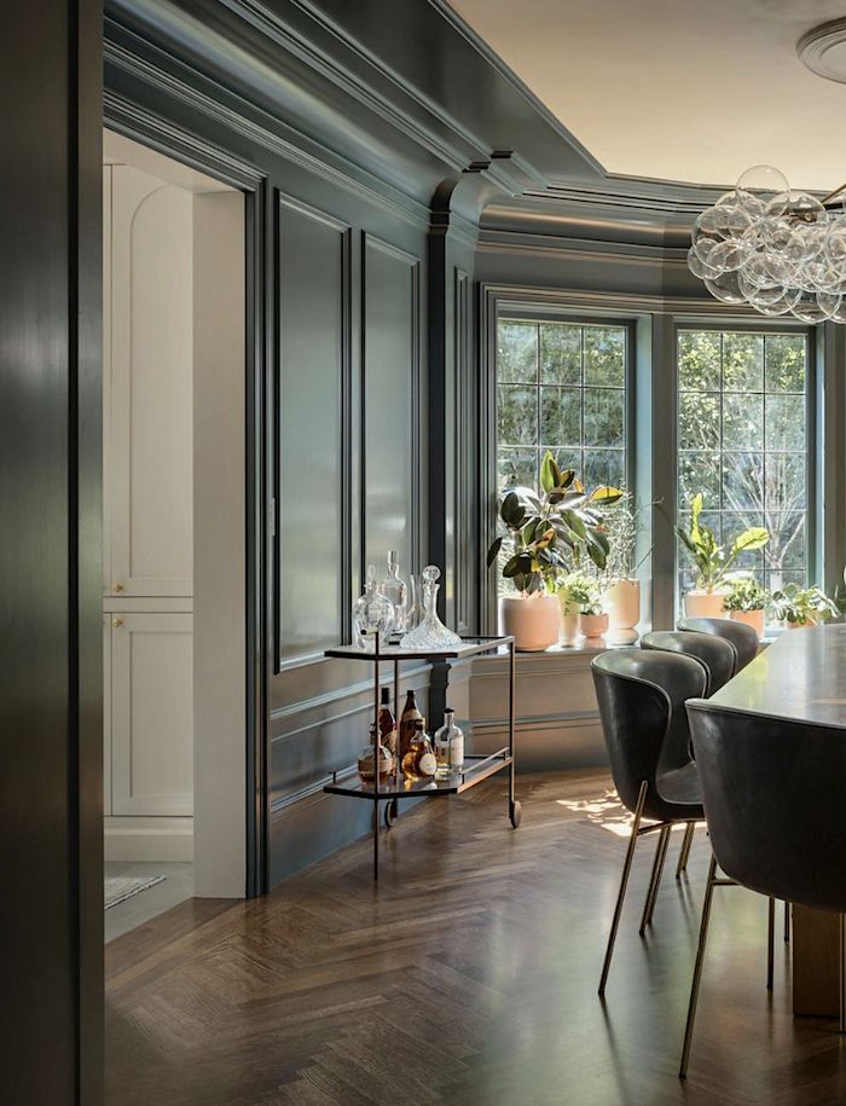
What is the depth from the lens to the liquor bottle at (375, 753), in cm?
468.8
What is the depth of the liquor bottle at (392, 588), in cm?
477.3
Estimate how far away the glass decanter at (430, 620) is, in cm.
483.6
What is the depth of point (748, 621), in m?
7.027
